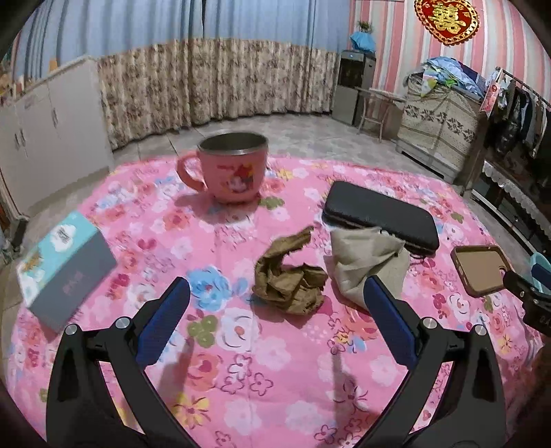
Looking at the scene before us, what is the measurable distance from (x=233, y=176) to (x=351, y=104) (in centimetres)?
271.5

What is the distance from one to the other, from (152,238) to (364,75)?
9.263 ft

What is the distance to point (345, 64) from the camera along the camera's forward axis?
2.090 meters

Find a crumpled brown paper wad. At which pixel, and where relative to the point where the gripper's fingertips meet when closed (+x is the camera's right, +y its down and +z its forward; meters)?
(289, 281), offset (0.010, 0.008, 0.011)

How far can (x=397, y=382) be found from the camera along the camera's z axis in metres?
0.102

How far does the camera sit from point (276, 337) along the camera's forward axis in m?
0.135

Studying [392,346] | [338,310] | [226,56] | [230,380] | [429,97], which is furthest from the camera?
[226,56]

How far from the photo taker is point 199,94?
1.740 meters

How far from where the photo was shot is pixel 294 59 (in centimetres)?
200.8

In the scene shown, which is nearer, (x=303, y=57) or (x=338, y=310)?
(x=338, y=310)

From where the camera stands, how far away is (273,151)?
1.547 meters

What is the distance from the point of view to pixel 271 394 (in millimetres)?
102

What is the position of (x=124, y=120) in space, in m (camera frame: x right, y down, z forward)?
(-1.401, -0.911, 1.447)

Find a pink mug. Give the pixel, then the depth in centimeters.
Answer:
(228,167), 20.5 centimeters

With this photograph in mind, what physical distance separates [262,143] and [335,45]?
2.969m

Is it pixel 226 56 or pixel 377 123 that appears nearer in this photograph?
pixel 226 56

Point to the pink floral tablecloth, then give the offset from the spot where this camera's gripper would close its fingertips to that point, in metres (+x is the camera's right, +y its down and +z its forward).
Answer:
(261, 361), offset (-0.009, 0.061, -0.010)

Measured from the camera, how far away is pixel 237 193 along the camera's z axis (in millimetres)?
228

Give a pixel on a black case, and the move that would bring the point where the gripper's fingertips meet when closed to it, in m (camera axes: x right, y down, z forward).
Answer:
[378,215], offset (0.121, -0.040, 0.097)

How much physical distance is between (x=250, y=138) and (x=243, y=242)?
12.8cm

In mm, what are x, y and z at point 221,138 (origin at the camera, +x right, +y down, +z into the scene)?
(-66, -100, 244)
